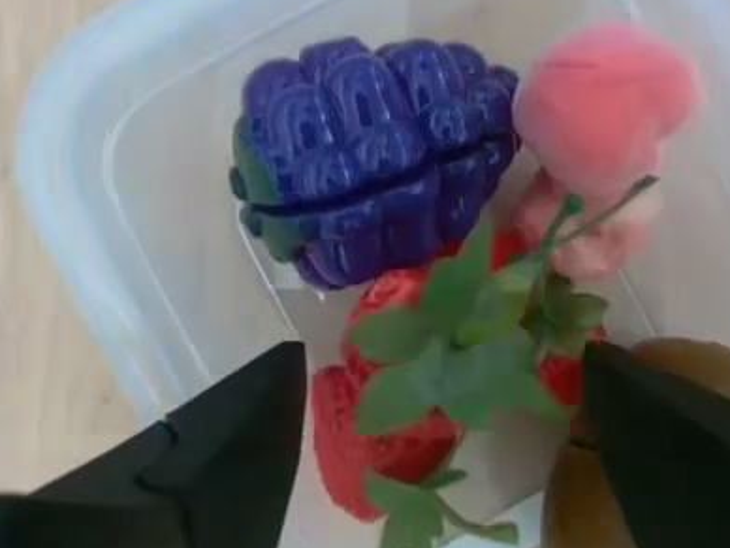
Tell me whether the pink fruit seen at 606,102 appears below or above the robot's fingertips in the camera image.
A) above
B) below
A

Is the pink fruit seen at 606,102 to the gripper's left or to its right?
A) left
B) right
B

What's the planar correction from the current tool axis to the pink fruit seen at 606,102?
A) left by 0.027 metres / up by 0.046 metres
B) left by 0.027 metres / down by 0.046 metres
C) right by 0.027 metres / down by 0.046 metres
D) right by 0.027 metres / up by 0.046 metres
D

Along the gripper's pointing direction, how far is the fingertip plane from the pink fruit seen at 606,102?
0.015 metres

